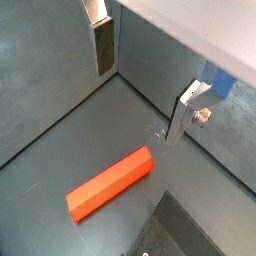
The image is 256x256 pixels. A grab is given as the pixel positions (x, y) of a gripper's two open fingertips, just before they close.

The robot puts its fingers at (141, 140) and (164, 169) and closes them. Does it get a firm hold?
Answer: No

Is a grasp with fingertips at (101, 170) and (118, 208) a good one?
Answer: Yes

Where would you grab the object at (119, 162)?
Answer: [[107, 160], [121, 215]]

